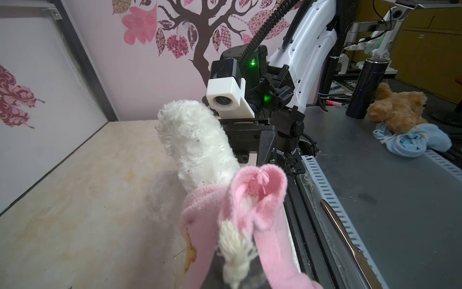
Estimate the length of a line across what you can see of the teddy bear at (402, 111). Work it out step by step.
True size: about 17.9 cm
Opposite edges: (372, 103), (421, 116)
Size in the image = sqrt((421 - 372)^2 + (116 - 103)^2) = 51 px
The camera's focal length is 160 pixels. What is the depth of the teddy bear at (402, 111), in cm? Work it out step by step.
Distance = focal length * true size / size in the image = 160 * 17.9 / 51 = 56.2 cm
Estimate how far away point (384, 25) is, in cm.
61.6
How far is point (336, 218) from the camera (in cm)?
34.5
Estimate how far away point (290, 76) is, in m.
0.330
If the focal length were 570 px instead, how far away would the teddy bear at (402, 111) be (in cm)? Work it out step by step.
Distance = focal length * true size / size in the image = 570 * 17.9 / 51 = 200.1 cm
